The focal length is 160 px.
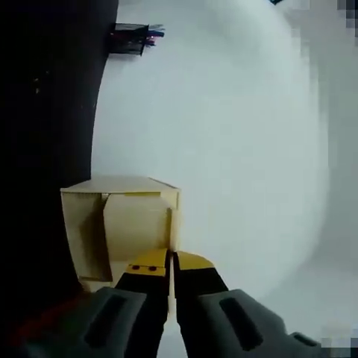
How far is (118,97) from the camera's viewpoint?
344 mm

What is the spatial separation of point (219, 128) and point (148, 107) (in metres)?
0.219

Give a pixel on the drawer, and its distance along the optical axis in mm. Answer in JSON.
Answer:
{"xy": [124, 231], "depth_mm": 104}

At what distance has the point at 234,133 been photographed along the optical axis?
0.471 metres

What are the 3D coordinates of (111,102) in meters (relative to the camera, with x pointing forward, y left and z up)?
(0.340, 0.169, 0.193)

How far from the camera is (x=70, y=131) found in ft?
0.556

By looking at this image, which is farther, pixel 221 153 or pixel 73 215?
pixel 221 153

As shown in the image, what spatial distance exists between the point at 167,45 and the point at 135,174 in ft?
1.394

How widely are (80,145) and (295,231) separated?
1.007m

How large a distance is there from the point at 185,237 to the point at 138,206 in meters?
0.357

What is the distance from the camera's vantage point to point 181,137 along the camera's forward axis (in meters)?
0.410

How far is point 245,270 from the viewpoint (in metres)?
0.541

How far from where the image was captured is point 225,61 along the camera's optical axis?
45.0 centimetres

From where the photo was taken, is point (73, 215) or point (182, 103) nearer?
point (73, 215)

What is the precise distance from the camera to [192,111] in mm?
416

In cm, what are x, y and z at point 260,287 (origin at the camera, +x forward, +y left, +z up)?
(61.2, -44.0, -57.6)

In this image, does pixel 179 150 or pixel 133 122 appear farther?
pixel 179 150

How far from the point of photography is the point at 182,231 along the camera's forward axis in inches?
16.87

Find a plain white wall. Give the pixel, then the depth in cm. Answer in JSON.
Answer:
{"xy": [232, 134], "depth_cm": 46.8}
